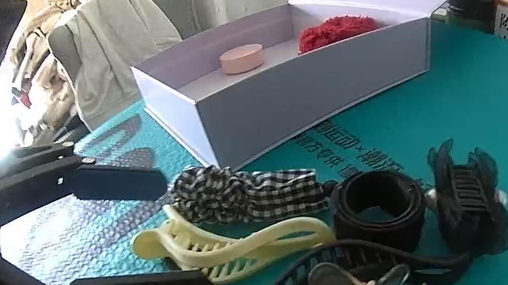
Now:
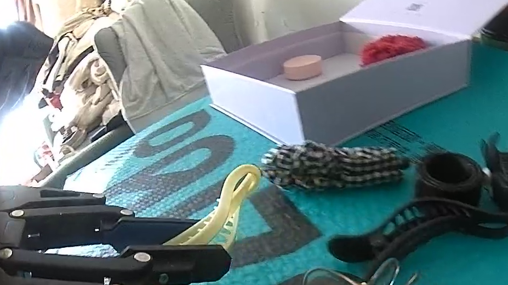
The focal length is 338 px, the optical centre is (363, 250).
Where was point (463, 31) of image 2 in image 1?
[421, 8]
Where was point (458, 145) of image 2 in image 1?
[405, 152]
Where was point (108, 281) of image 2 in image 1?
moved
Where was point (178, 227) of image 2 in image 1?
moved
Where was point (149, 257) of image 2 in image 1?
moved
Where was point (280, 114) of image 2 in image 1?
[191, 126]
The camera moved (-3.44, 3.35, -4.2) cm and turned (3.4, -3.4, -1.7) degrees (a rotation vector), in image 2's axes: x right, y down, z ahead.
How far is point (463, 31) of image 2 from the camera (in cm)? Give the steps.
In image 1: (421, 8)
Lens distortion: too large to triangulate
Estimated depth: about 30.3 cm
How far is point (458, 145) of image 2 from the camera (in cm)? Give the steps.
In image 1: (405, 152)
Lens distortion: too large to triangulate
Estimated depth: about 25.0 cm
